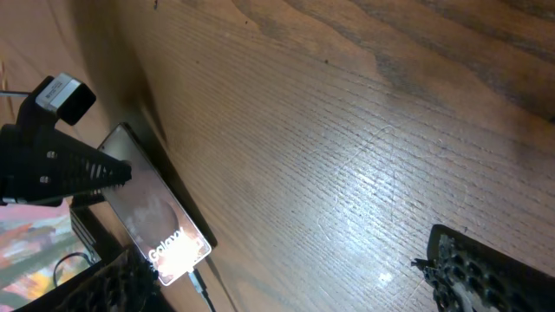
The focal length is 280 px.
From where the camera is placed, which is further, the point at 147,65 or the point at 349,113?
the point at 147,65

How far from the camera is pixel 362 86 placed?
0.486 ft

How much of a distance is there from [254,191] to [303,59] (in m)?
0.11

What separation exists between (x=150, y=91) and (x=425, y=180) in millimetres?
250

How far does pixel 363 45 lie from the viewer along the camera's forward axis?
0.468 ft

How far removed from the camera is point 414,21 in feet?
0.41

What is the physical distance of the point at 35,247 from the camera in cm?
89.9

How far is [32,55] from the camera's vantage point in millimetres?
467

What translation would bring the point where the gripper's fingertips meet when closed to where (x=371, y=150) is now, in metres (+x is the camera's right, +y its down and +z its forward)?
(0.053, -0.037, 0.059)

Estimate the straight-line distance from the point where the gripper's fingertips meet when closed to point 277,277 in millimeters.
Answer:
151

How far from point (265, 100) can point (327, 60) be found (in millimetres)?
52

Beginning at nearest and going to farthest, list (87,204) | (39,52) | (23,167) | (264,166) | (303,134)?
1. (303,134)
2. (264,166)
3. (23,167)
4. (87,204)
5. (39,52)

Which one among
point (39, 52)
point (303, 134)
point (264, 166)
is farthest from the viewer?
point (39, 52)

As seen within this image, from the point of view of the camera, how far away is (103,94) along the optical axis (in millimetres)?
340

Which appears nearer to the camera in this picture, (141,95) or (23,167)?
(23,167)

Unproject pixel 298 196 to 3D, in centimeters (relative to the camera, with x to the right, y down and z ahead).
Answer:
(1.6, 2.9, 19.4)

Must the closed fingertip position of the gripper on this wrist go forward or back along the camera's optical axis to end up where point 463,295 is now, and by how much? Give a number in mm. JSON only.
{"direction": "back", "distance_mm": 18}

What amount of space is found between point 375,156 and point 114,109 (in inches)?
12.15

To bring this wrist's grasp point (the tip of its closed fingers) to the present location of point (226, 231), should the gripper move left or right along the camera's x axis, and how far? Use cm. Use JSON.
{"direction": "left", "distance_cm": 4.4}

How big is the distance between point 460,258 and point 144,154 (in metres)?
0.29

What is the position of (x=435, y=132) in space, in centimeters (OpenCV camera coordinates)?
(7.6, -1.1, 13.3)

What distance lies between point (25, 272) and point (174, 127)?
1077 millimetres

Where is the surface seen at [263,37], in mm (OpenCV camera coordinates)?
(-7, -74, 179)

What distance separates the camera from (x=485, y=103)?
119 millimetres

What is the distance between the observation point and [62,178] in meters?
0.24

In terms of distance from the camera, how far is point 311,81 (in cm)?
16.6

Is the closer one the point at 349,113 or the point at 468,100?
the point at 468,100
